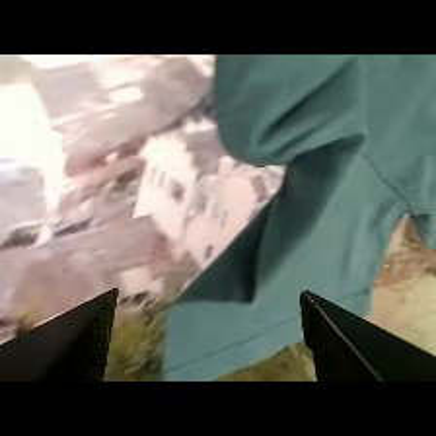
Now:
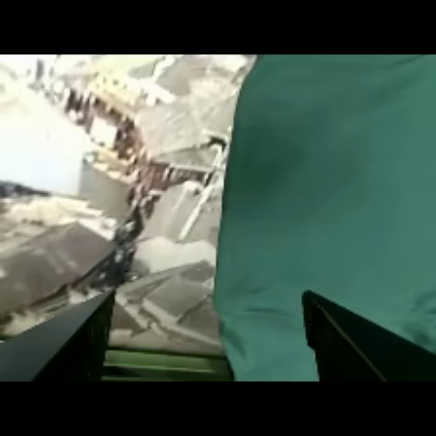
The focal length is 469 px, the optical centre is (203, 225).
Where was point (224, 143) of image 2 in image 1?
moved
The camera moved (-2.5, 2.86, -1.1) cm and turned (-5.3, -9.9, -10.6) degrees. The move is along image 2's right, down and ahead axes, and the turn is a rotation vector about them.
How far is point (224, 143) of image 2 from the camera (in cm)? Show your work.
Match in image 1: it moved, so can't triangulate
Depth ≈ 23.0 cm
